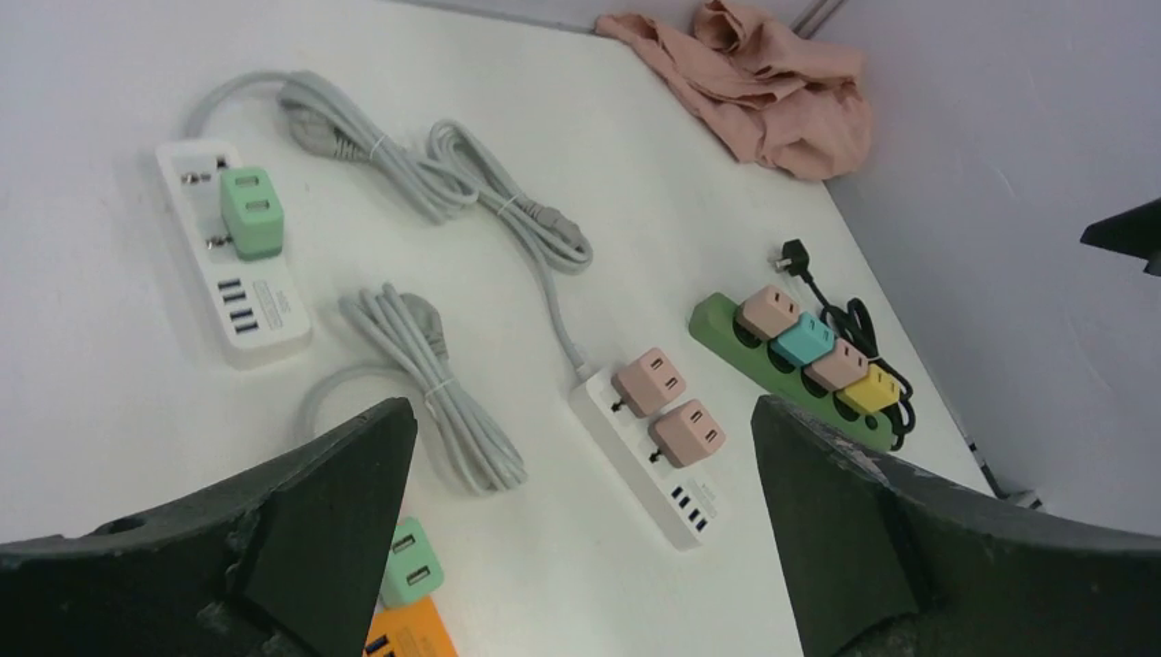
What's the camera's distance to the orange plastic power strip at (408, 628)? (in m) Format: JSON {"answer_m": 0.334}
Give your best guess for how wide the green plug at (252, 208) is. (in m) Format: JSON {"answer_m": 0.035}
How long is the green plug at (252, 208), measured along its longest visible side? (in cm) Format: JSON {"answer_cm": 5.7}
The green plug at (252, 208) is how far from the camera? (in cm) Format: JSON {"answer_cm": 34.6}
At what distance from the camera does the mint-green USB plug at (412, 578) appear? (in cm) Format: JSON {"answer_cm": 30.4}
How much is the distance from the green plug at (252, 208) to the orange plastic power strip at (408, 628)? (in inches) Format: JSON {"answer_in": 10.2}
